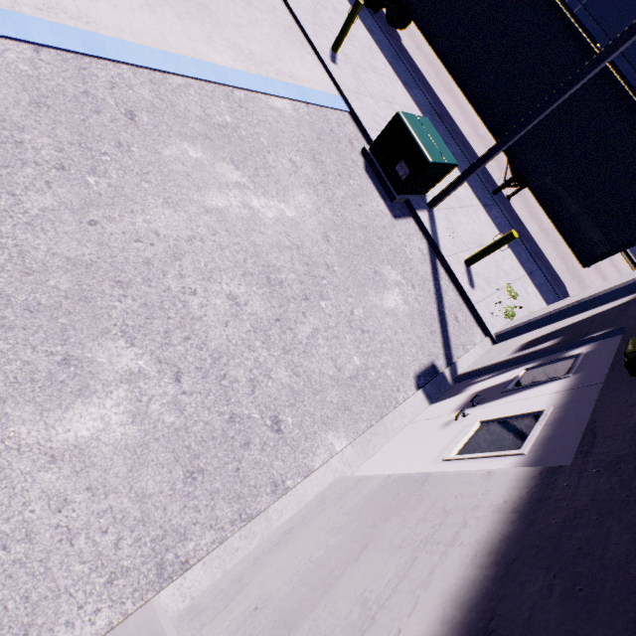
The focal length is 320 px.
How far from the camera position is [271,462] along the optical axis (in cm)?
354

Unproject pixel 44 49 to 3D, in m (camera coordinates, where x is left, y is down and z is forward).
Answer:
(3.60, -3.54, 4.18)

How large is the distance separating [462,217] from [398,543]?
8598 millimetres

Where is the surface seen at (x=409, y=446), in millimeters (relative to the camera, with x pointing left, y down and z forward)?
(-1105, 1547, 3822)

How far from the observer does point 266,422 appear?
3693 millimetres

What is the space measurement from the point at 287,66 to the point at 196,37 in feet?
7.03

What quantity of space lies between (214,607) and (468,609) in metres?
2.00

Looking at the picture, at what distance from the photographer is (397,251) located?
658cm

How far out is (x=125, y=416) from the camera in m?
3.01

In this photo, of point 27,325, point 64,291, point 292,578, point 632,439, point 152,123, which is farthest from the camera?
point 152,123

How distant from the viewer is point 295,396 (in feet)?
13.2

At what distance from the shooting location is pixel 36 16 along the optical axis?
427 cm

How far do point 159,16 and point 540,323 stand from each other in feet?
29.6

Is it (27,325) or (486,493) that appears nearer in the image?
(486,493)

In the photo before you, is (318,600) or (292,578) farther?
(292,578)

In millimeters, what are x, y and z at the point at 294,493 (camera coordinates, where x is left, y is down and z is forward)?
(255, 1918, 3477)

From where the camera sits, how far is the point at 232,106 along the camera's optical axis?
5715 mm

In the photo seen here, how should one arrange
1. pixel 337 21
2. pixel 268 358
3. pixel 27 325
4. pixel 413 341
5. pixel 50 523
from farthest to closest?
1. pixel 337 21
2. pixel 413 341
3. pixel 268 358
4. pixel 27 325
5. pixel 50 523

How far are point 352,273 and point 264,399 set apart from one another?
2.78 metres

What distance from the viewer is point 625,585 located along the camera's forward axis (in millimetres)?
1154

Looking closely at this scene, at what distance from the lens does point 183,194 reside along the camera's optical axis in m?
4.39

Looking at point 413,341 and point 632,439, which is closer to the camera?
point 632,439

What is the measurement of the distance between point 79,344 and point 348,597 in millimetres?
3065
